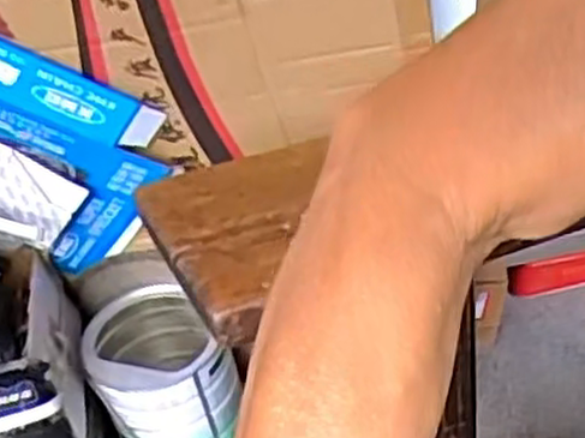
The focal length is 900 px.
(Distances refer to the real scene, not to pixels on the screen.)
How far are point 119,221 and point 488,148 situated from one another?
597mm

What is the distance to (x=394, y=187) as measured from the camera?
0.815 ft

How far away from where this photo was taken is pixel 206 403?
0.803m

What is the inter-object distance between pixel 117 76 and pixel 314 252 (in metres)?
0.441

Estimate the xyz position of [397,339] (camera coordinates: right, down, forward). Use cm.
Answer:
(2.8, 3.2, 23.4)

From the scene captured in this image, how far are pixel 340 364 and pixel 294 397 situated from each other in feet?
0.049

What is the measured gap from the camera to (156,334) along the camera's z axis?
880 mm

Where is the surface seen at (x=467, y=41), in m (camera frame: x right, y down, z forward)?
(0.050, -0.050, 0.257)

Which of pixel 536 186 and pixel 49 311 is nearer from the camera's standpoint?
pixel 536 186

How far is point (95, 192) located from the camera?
2.470 feet

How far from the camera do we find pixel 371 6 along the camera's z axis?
63.3 centimetres

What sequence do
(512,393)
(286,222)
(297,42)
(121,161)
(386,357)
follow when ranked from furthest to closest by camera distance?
(512,393)
(121,161)
(297,42)
(286,222)
(386,357)

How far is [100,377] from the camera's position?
0.786 metres

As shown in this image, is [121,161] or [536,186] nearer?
[536,186]

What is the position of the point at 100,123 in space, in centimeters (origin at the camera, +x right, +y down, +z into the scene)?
(-13.9, -6.9, 68.5)

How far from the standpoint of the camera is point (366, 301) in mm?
234

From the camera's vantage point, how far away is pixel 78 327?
2.800 feet

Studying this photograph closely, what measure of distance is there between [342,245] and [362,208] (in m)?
0.012

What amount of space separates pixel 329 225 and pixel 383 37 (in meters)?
0.412

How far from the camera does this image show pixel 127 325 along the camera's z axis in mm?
865

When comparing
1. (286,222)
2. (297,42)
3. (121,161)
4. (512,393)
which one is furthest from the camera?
(512,393)

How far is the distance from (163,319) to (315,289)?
0.641 meters
